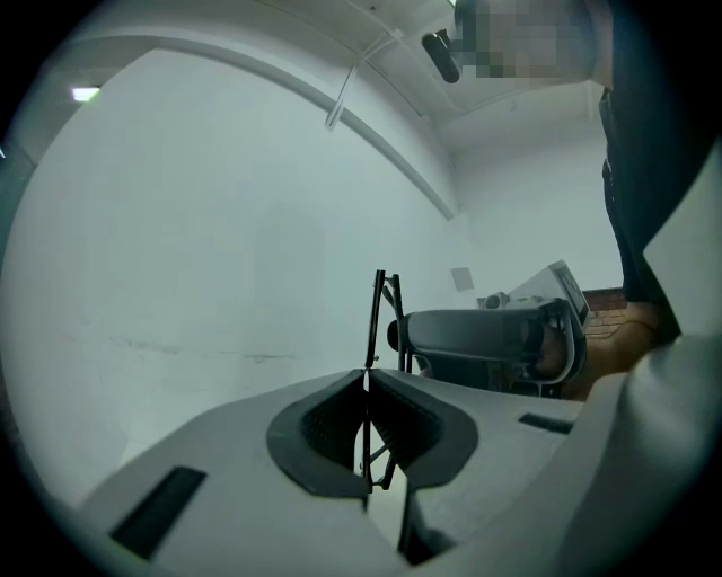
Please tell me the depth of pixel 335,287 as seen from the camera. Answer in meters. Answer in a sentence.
Pixel 335,287 sits about 0.598 m away.
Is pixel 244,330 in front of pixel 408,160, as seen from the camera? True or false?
true
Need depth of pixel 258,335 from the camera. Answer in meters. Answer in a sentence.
It's about 0.421 m away.
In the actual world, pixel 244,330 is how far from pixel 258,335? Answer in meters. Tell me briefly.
0.042 m
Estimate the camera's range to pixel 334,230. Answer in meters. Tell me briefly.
0.609 m or so.
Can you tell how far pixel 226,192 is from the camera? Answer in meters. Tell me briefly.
0.369 m or so.
